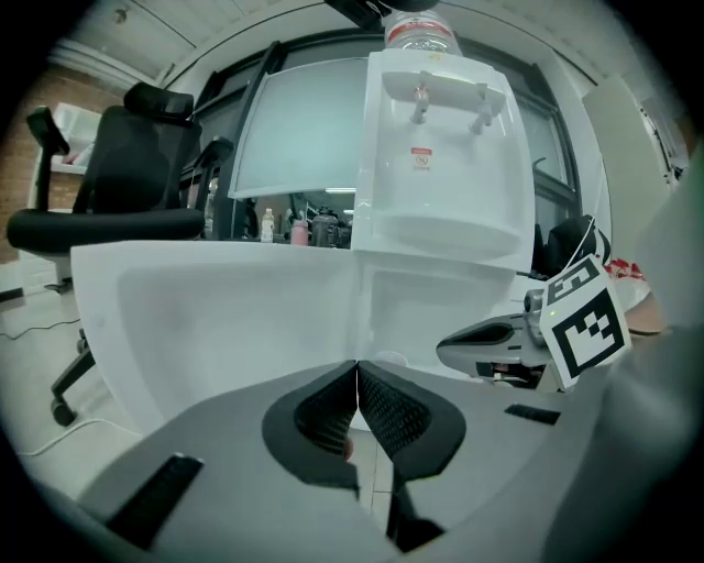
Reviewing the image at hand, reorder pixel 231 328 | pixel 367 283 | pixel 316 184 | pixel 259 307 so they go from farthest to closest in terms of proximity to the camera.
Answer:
pixel 316 184
pixel 367 283
pixel 259 307
pixel 231 328

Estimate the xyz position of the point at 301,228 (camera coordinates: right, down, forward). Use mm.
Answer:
(-223, -233, 697)

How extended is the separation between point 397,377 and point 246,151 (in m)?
1.559

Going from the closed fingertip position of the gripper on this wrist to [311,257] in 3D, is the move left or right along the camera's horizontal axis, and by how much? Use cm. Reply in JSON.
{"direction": "left", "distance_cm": 5.5}

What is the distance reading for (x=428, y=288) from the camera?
274 millimetres

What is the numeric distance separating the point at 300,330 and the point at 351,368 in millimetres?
148

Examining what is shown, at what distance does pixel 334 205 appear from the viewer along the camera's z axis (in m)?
0.958

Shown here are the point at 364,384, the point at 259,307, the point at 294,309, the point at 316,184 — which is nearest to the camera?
the point at 364,384

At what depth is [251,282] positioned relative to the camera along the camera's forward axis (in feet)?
0.499

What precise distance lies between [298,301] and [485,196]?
32.8 cm

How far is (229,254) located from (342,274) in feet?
0.521

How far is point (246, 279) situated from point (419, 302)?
26.7 centimetres

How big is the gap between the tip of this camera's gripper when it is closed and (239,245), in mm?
124

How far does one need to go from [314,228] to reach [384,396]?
2.504 feet

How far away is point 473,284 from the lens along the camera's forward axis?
0.250 m

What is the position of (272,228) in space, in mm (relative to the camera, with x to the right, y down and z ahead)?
(-443, -292, 843)

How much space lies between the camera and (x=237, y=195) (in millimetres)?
979

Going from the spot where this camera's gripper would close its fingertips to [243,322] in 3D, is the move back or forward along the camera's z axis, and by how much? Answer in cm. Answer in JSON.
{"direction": "forward", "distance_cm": 4.3}

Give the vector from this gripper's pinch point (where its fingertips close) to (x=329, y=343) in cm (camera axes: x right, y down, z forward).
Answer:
(-4.7, 5.3, 16.1)

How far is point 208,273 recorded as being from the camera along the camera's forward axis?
0.362 feet

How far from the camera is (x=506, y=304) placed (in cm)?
23.2

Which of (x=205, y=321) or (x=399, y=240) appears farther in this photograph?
(x=399, y=240)

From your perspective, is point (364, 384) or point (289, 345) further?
point (289, 345)

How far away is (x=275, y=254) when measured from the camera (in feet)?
0.471

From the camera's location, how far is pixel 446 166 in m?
0.216

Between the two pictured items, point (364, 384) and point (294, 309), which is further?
point (294, 309)

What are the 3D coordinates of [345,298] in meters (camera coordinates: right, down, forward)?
(-0.010, 0.027, 0.254)
